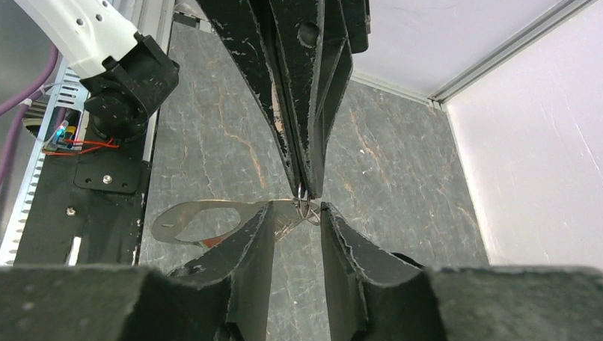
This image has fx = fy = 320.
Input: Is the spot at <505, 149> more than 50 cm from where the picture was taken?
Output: Yep
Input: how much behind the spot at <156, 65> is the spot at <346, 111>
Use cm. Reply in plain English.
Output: Subtracting the depth of the spot at <156, 65> from that of the spot at <346, 111> gives 32.9 cm.
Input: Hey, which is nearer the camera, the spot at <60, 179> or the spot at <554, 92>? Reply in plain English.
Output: When the spot at <60, 179> and the spot at <554, 92> are compared by distance to the camera, the closer is the spot at <60, 179>.
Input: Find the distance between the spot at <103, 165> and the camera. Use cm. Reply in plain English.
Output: The scene depth at the spot at <103, 165> is 40.3 cm.
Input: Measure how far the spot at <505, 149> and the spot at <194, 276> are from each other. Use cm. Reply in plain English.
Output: The vector from the spot at <505, 149> to the spot at <194, 276> has a length of 84.4 cm.
